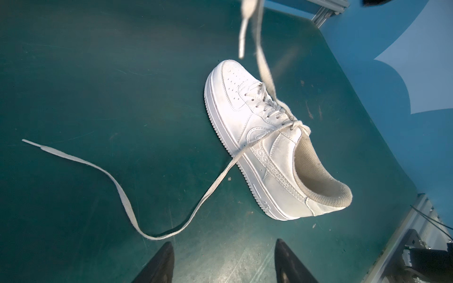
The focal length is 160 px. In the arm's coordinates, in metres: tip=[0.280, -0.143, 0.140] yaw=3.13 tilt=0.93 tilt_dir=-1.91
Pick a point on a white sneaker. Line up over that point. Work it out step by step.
White sneaker: pixel (295, 190)
Where the gripper would land: (181, 237)
Offset right in the picture ≈ 0.122 m
Offset up in the picture ≈ 0.049 m
Picture right, in the arm's axes = (cos(yaw), sin(yaw)) = (cos(3.13), sin(3.13)) = (-1.000, 0.012)
Picture up, in the arm's axes = (-sin(yaw), cos(yaw)) = (-0.012, -1.000)
Move = offset right · picture right + offset up · picture up = 0.122 · (-1.000, 0.012) + 0.049 · (-0.012, -1.000) = (-0.123, -0.048) m
Goal = tip + move = (0.280, -0.143) + (-0.123, -0.048) = (0.157, -0.191) m
Length of the move = √((-0.123)² + (-0.048)²) = 0.132 m
Lined up before the move (within 0.02 m)? 0.132 ≥ 0.02, so no
